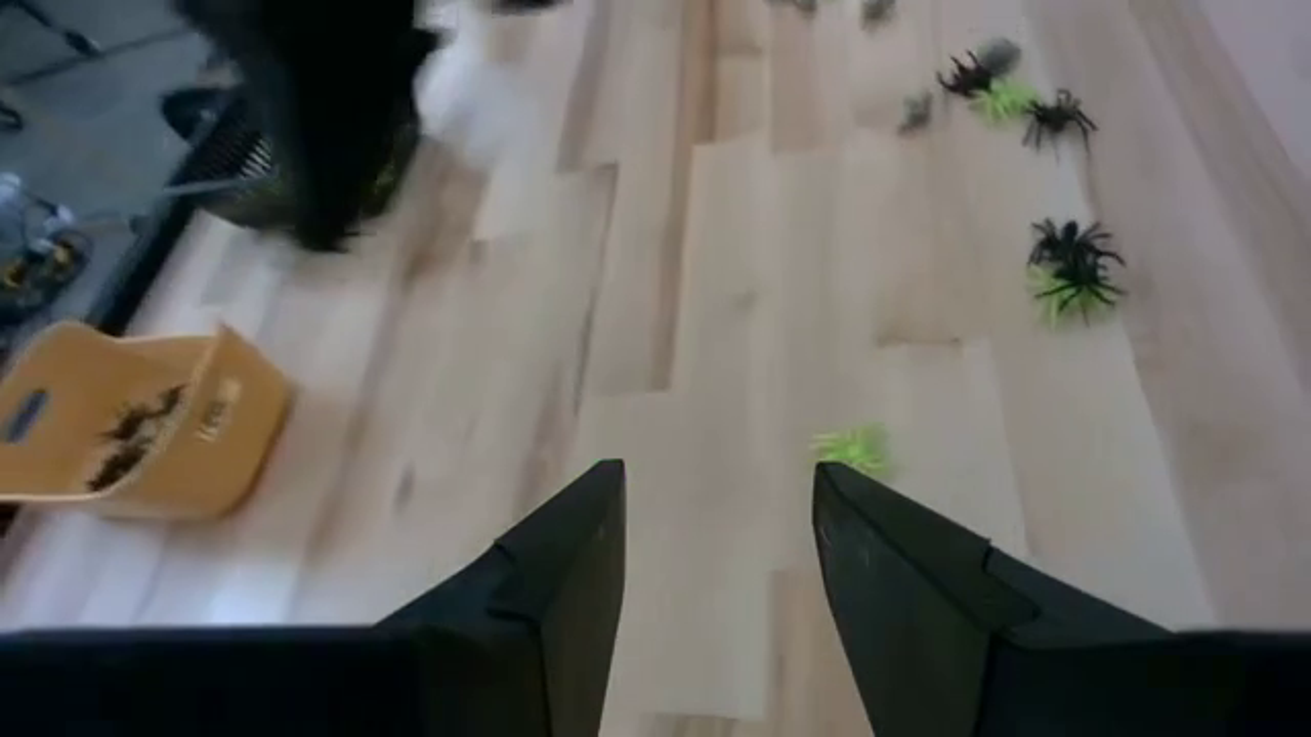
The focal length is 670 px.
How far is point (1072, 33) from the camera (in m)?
0.323
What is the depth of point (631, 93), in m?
0.412
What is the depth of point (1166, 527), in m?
0.208
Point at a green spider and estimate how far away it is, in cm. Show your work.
Location: (851, 445)
Edges: (816, 459), (891, 448)
Apparent size = sqrt((891 - 816)^2 + (459 - 448)^2) = 76 px
Actual size: about 2.8 cm
Distance = focal length * actual size / apparent size = 670 * 2.8 / 76 = 24.7 cm
